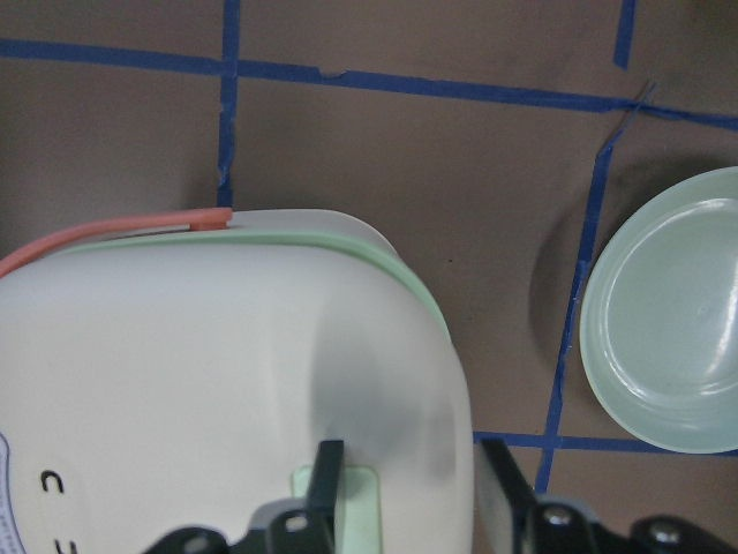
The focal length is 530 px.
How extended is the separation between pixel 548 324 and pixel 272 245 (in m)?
0.254

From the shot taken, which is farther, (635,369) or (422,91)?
(635,369)

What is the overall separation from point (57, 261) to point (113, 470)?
0.242ft

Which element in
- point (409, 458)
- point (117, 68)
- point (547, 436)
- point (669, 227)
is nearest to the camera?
point (409, 458)

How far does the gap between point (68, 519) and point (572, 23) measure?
36.6cm

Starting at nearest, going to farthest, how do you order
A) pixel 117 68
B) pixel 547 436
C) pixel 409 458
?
1. pixel 409 458
2. pixel 117 68
3. pixel 547 436

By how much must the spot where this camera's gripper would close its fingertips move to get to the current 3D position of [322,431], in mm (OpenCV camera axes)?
(-28, -9, 12)

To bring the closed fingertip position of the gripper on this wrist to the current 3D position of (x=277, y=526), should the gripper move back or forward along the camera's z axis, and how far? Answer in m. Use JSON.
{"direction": "back", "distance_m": 0.049}

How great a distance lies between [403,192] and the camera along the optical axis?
0.351 meters

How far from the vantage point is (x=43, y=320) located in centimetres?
17.2

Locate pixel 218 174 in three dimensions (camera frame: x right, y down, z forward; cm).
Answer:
(-10.1, -6.3, 34.2)

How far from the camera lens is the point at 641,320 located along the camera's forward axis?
369 millimetres

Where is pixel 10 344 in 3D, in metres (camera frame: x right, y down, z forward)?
(-0.120, 0.023, 0.174)

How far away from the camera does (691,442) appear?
380 mm

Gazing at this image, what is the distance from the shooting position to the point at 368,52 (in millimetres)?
331

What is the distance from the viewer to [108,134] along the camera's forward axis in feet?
1.097

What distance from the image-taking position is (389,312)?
0.565 feet

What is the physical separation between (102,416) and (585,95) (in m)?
0.324

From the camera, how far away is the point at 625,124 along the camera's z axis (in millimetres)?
349

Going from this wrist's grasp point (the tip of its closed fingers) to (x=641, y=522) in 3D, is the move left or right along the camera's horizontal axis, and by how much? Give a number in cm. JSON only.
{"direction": "right", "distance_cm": 4.4}

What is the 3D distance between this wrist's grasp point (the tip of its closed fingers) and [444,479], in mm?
21

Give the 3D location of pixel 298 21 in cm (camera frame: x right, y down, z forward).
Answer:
(-4.7, -15.4, 32.5)

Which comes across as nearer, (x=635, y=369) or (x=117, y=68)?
(x=117, y=68)

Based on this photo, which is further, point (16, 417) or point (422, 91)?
point (422, 91)

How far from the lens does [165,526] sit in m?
0.184

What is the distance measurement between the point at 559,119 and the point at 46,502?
336mm
